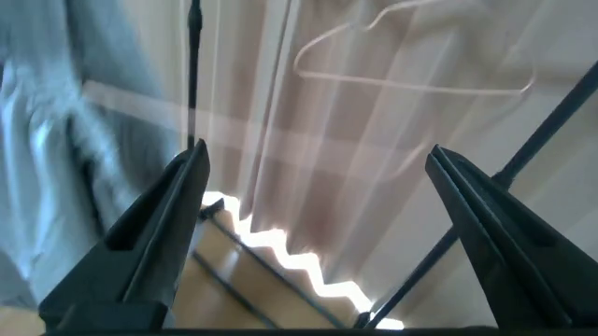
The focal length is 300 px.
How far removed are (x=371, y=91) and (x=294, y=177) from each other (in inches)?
15.83

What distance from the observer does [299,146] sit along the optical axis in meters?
0.92

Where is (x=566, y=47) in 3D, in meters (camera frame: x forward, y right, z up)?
(0.499, 0.450, 0.205)

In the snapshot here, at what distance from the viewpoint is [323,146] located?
2.890ft

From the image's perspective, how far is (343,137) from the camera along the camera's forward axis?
0.83 metres

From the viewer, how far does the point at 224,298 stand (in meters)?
1.00

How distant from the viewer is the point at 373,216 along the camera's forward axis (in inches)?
36.61

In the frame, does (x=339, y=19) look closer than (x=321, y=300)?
Yes

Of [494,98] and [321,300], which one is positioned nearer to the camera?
[494,98]

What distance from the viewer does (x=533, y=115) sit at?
1.882ft

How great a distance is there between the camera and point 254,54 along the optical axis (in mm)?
806

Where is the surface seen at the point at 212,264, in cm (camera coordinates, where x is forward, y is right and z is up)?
(107.1, -29.8, -33.6)

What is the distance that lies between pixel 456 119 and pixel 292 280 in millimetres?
764

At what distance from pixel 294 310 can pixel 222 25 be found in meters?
0.91

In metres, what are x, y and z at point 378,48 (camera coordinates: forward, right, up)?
(0.655, 0.178, 0.264)

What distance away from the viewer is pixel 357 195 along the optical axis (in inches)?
36.03

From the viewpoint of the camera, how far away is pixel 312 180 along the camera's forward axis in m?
0.97

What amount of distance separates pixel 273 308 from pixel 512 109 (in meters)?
0.87

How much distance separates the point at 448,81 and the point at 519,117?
15.1 cm

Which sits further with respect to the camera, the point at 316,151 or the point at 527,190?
the point at 316,151

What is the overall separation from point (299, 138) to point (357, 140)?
0.593ft
